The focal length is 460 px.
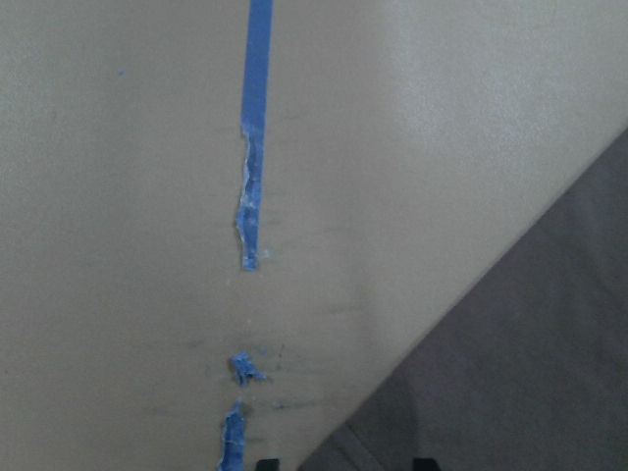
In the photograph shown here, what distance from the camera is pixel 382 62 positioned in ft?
0.65

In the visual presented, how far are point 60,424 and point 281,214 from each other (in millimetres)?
107

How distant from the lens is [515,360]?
16.8cm

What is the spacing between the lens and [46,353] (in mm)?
163

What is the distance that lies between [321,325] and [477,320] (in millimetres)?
59

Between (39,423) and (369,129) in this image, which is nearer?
(39,423)

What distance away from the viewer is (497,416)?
0.16m

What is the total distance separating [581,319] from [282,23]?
173mm

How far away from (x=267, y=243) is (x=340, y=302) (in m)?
0.04

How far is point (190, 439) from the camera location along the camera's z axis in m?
0.16

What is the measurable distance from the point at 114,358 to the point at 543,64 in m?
0.21

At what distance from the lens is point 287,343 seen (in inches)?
6.58

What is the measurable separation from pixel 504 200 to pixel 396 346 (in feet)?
0.24

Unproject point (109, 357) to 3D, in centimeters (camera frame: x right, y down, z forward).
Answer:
(-7.3, 4.3, 16.3)

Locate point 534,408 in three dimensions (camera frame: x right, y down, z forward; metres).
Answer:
(0.079, 0.062, 0.165)

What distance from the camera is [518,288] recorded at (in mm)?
175

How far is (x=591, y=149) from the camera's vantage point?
19.0 cm

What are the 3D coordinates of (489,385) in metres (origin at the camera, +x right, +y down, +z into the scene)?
(0.064, 0.053, 0.166)

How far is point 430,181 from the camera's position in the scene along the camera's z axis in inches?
7.26

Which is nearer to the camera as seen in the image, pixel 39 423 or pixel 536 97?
pixel 39 423
